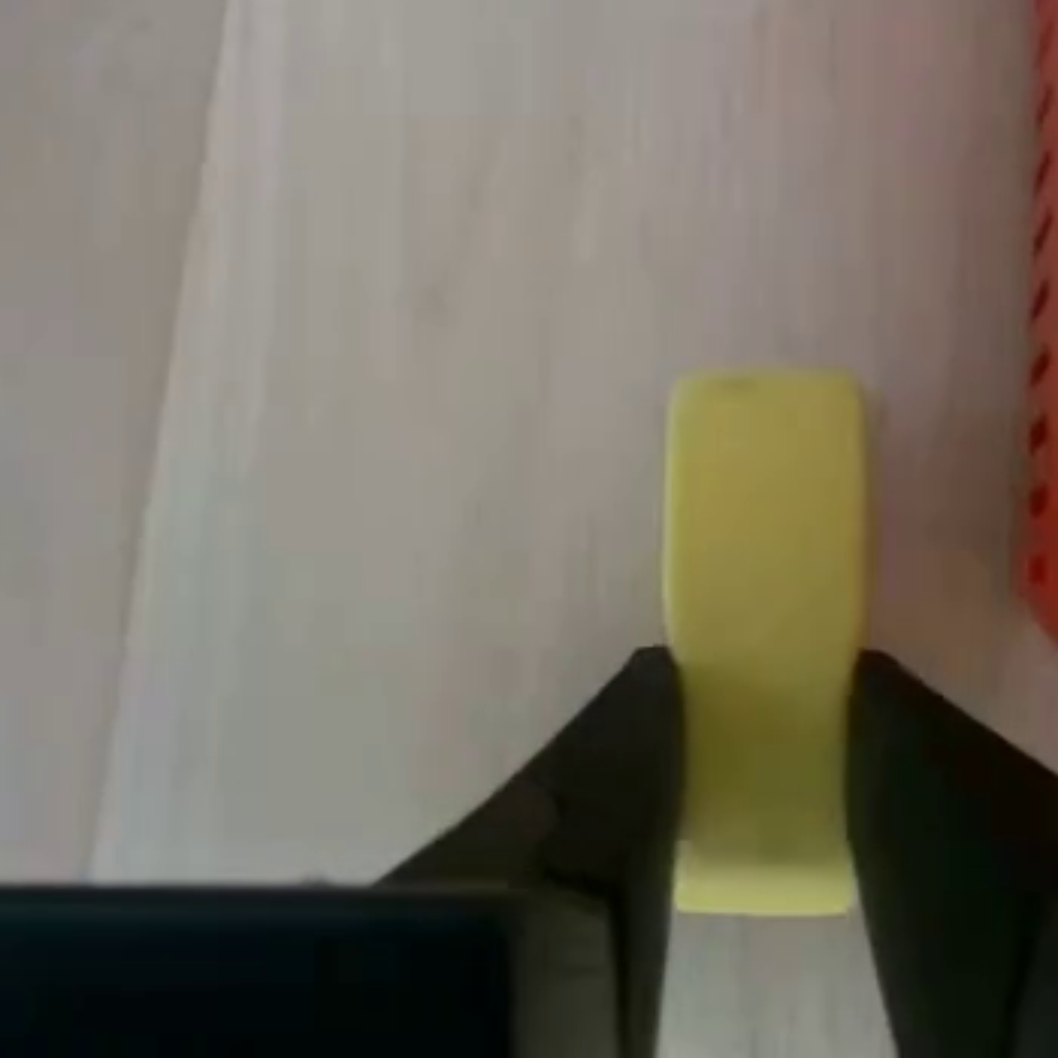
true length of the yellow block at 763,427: 2 inches
